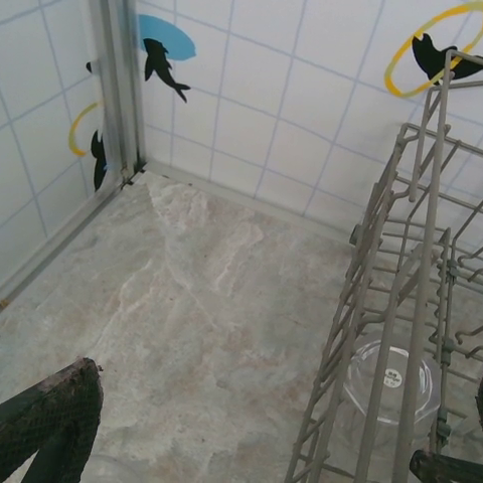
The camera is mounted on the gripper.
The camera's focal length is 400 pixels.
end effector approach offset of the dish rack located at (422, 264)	87 millimetres.
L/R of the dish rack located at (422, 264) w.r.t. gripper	Right.
